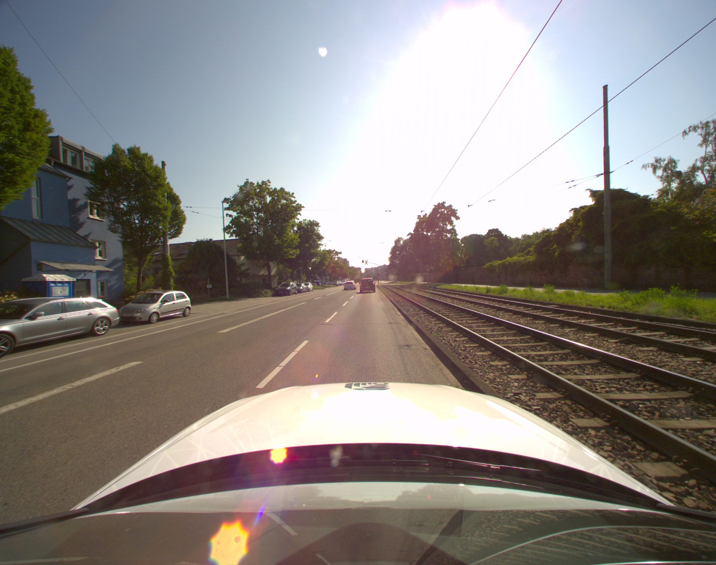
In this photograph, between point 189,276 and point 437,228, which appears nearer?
point 189,276

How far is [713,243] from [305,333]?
16.9 metres

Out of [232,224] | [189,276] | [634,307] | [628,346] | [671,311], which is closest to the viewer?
[628,346]

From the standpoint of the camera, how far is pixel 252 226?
37.1m

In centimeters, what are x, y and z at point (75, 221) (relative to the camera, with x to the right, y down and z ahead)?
(-1818, -368, 1694)

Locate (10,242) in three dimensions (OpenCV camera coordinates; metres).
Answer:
(-16.76, -1.79, 12.72)

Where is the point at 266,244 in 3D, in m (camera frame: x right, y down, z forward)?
(-12.36, -4.69, 34.39)

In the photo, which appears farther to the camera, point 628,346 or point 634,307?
point 634,307

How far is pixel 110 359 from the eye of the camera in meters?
5.67

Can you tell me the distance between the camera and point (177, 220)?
2043 cm

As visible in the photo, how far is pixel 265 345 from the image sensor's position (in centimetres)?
621

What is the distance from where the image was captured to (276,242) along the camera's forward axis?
1307 inches

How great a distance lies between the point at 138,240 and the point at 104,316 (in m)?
9.93

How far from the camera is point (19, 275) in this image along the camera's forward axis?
41.8 ft

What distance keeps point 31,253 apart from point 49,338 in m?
7.56

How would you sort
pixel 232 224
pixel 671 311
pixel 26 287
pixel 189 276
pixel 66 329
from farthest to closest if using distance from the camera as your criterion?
pixel 232 224, pixel 189 276, pixel 26 287, pixel 66 329, pixel 671 311

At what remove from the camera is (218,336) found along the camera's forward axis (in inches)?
297

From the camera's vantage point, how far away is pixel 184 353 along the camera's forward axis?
228 inches

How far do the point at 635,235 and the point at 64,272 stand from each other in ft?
102

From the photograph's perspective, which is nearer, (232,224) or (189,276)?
(189,276)

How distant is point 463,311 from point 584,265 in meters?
12.7

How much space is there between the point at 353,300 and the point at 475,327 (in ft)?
39.5

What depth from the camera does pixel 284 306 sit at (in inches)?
623
